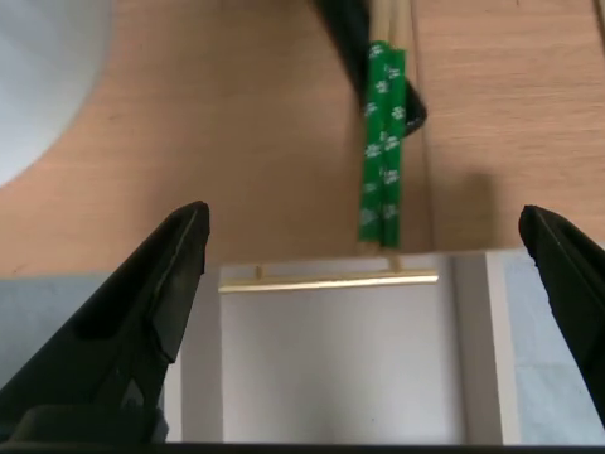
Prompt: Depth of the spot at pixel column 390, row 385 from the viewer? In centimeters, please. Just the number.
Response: 50.9

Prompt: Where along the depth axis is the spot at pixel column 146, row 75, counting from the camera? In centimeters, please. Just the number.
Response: 18.3

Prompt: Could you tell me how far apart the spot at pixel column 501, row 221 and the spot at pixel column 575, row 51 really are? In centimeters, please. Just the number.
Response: 8.7

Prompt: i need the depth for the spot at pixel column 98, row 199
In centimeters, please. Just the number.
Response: 17.5

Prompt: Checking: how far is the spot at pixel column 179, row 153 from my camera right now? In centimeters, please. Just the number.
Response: 17.5

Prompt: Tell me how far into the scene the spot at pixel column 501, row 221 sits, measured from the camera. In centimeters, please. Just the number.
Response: 15.6

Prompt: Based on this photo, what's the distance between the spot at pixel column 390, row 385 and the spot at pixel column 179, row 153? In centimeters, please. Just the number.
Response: 43.7

